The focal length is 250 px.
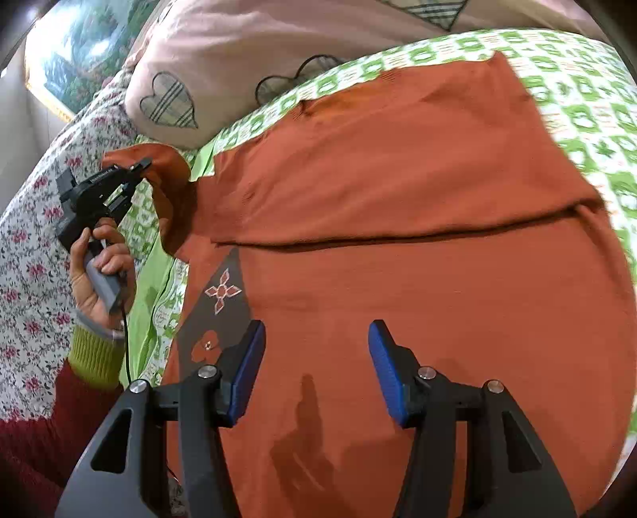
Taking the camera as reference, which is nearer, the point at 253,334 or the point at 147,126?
the point at 253,334

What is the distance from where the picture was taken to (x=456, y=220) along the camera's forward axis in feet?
0.481

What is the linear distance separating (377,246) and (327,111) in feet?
0.703

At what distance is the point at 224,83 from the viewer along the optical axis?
0.360 m

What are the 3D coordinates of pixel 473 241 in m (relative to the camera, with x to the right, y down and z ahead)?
(0.102, -0.015, 0.136)

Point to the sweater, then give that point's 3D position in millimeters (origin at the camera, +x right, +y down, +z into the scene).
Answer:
[398, 279], at (55, 10, 160)

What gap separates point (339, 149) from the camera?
0.236 metres

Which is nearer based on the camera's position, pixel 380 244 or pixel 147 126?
pixel 380 244

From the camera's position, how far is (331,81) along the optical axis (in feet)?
0.987

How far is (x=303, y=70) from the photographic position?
1.071ft

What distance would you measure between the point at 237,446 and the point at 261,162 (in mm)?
335

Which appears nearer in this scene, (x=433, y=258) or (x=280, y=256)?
(x=433, y=258)

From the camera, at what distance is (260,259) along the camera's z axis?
249 millimetres

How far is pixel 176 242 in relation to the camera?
15.01 inches

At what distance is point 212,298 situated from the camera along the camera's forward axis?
0.272 m

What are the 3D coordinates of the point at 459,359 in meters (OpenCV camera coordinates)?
(0.081, 0.054, 0.115)

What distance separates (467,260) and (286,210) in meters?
0.179

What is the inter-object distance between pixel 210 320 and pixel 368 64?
40.6 centimetres

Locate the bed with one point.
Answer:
[577,99]
